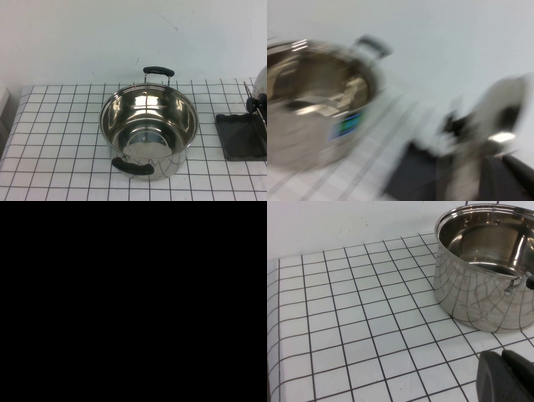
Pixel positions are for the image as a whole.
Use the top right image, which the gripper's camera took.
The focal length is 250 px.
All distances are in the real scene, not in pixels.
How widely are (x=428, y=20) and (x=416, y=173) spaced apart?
1.136 feet

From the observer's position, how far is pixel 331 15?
27.62 inches

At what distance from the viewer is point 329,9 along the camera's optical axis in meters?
0.70

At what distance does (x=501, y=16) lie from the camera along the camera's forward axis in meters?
0.52

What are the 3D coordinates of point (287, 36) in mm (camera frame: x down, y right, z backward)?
(-198, -321, -732)

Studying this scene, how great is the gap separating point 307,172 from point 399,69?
14.91 inches

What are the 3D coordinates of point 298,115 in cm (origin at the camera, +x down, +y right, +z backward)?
(1.4, -14.6, -36.6)

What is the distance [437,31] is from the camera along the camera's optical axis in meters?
0.60

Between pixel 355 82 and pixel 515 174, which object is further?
pixel 355 82

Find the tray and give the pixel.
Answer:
(410, 178)

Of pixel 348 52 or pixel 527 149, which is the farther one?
pixel 527 149

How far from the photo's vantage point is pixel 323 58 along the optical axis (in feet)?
1.63

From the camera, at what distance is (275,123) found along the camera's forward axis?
1.251ft

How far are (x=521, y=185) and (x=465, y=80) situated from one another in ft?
1.84

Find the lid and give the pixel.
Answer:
(502,105)

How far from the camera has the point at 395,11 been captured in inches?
24.38

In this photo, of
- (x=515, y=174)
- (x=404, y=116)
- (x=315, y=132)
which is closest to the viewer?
(x=515, y=174)

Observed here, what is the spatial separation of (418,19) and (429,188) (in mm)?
381

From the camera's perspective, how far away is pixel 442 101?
691mm
